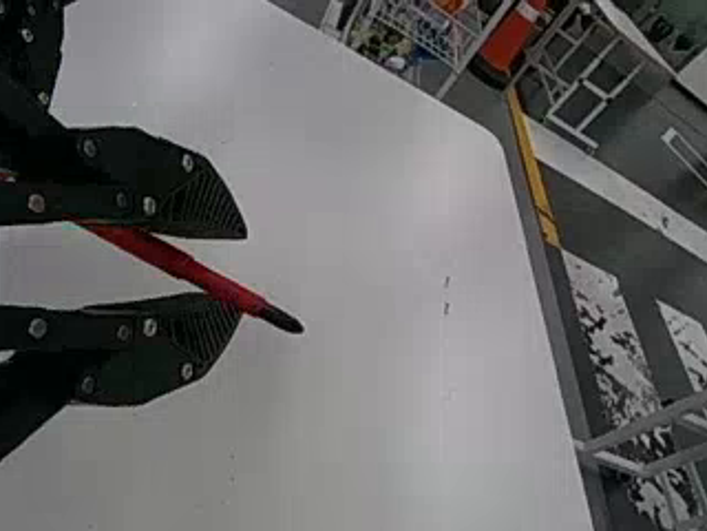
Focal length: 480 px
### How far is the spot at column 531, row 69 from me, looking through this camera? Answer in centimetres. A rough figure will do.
approximately 377 centimetres

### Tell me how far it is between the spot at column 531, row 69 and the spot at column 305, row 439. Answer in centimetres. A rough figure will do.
approximately 413 centimetres

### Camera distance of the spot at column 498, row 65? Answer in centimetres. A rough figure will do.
approximately 344 centimetres

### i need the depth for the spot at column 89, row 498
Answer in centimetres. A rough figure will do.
approximately 25 centimetres

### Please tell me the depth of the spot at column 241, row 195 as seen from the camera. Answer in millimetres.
approximately 431 millimetres

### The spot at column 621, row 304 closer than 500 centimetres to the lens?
yes

